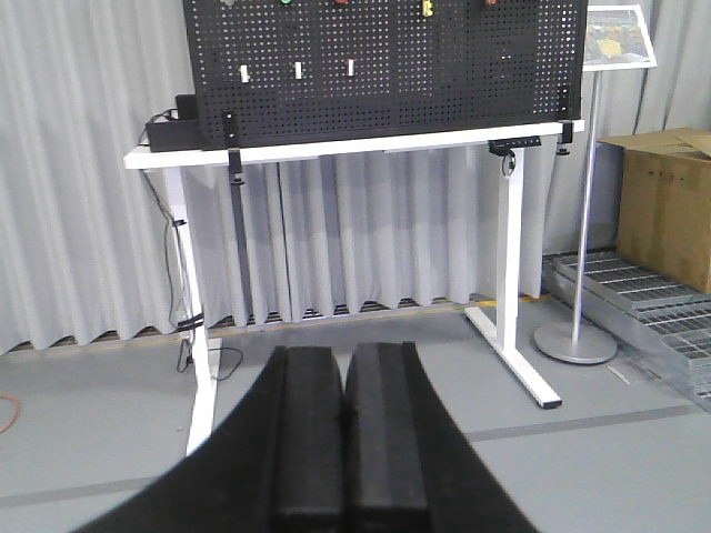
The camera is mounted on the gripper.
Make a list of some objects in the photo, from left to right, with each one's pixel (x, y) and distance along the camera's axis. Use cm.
- gray curtain: [81, 234], 207.6 cm
- black pegboard: [297, 71], 130.0 cm
- metal sign stand: [576, 342], 196.1 cm
- gray wire rack: [633, 289], 196.2 cm
- cardboard box: [664, 220], 199.5 cm
- gray wire rack: [680, 321], 182.3 cm
- gray wire rack: [696, 345], 172.7 cm

